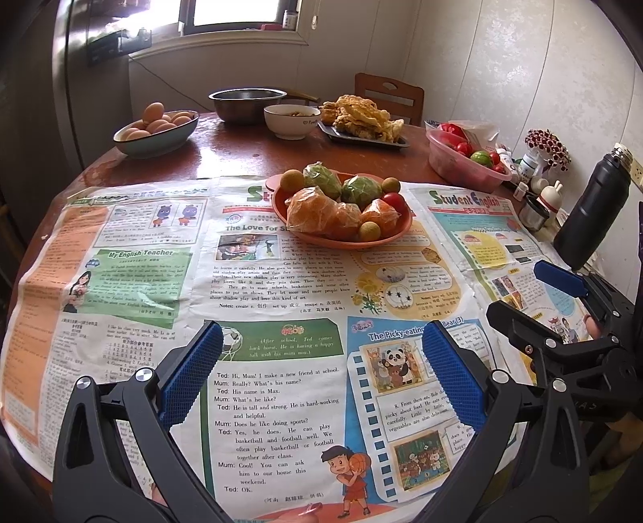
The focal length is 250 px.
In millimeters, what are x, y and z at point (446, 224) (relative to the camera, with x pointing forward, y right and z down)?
(321, 178, -48)

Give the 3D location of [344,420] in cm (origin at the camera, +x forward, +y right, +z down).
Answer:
(13.7, 1.5, 10.7)

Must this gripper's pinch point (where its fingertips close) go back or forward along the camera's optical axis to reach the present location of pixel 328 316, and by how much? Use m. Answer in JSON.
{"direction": "forward", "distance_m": 0.064}

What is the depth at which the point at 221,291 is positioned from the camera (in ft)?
0.635

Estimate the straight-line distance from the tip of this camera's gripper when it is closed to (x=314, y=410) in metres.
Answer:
0.066

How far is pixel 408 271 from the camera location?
9.50 inches

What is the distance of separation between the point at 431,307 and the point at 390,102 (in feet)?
4.068

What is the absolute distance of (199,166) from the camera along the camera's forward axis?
13.34 inches

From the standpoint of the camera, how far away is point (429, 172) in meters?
0.450

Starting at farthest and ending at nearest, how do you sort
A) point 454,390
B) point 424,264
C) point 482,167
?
1. point 482,167
2. point 424,264
3. point 454,390

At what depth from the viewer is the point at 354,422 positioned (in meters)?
0.137

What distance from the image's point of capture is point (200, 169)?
1.089 ft

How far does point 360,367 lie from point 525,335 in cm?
11.5

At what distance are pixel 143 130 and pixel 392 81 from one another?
1196 millimetres

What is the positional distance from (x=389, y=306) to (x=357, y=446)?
0.122 m

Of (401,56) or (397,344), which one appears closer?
(397,344)

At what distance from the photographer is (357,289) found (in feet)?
0.713

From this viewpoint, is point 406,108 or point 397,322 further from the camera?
point 406,108

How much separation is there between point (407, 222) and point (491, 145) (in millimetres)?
446

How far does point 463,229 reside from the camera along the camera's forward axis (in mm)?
322

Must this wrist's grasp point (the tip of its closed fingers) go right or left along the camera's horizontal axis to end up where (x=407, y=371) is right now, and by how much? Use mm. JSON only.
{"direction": "right", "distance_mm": 66}

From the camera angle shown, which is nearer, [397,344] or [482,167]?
[397,344]

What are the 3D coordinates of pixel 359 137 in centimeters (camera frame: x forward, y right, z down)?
(50.9, 8.6, -27.0)

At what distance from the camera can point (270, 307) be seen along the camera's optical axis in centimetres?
19.2

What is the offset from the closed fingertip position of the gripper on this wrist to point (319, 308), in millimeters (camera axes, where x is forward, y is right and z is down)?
(68, -2, 6)

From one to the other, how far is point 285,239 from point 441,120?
1225mm

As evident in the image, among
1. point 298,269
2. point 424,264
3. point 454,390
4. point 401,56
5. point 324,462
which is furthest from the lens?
point 401,56
